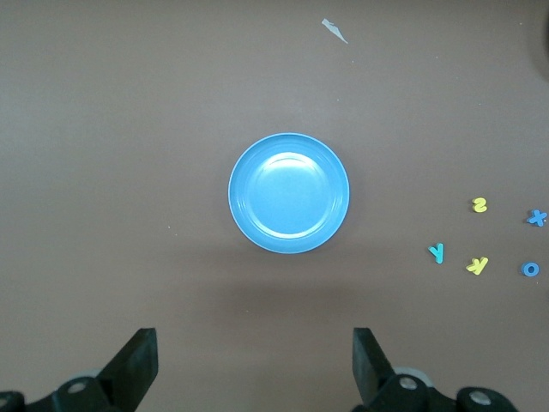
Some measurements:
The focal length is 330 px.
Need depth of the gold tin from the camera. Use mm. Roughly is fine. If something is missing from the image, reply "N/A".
N/A
